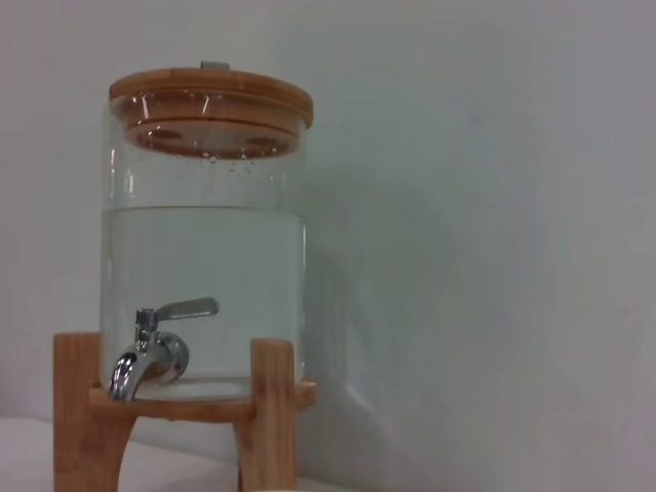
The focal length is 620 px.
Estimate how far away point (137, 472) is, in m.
0.606
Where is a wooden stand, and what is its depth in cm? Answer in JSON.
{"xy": [94, 424], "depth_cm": 46.1}
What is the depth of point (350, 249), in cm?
56.2
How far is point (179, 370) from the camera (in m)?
0.406
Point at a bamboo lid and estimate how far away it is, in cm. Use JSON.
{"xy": [182, 112], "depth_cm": 41.9}
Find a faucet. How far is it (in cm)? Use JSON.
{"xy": [158, 354], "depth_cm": 39.0}
